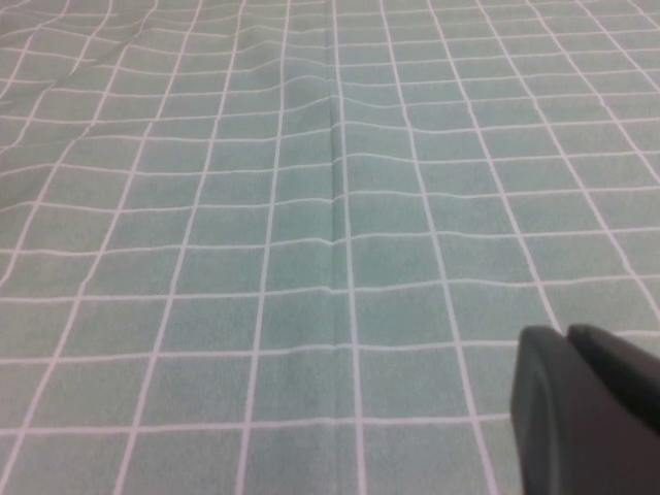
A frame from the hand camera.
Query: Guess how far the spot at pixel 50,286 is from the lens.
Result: 33.4 centimeters
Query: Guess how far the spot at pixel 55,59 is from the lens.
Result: 55.1 centimeters
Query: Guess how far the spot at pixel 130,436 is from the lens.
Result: 25.8 centimeters
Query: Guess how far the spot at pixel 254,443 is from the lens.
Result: 25.0 centimeters
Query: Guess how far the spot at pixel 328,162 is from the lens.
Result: 40.3 centimeters
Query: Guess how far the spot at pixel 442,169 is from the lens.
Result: 38.8 centimeters
